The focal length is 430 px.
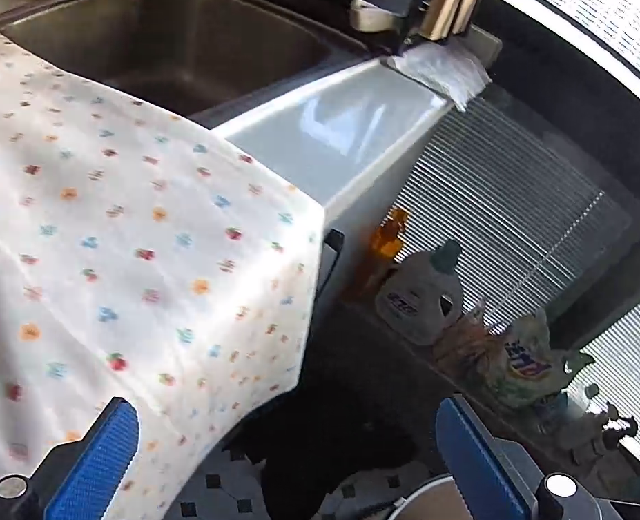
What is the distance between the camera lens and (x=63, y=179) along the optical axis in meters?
0.19

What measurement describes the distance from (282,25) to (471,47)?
0.29 m

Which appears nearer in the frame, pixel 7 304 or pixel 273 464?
pixel 7 304

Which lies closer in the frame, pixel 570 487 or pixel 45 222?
pixel 570 487

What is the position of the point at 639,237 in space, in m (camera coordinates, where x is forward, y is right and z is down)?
(0.608, 0.581, -0.050)

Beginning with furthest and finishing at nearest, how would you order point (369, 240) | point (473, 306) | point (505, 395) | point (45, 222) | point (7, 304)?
point (473, 306), point (505, 395), point (369, 240), point (45, 222), point (7, 304)

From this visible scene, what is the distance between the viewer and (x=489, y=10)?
0.56 m

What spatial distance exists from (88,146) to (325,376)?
0.99 metres

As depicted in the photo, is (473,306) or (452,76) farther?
(473,306)

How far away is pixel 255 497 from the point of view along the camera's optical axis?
93.8 centimetres

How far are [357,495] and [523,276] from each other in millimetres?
708

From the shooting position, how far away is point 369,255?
0.84m

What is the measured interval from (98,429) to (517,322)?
33.31 inches

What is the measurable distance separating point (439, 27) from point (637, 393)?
0.88m

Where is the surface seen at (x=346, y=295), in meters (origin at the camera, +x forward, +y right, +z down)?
(0.906, 0.056, 0.076)

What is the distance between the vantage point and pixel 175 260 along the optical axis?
191mm

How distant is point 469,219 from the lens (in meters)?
0.80

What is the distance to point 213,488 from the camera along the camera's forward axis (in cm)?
91.8

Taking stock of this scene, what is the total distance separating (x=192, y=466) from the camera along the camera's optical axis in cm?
26.2

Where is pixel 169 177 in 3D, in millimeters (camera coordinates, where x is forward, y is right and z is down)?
(217, -81, -45)

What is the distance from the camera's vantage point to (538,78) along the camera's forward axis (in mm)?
580

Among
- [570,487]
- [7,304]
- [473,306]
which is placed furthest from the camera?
[473,306]

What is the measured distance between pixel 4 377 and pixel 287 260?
15.1cm
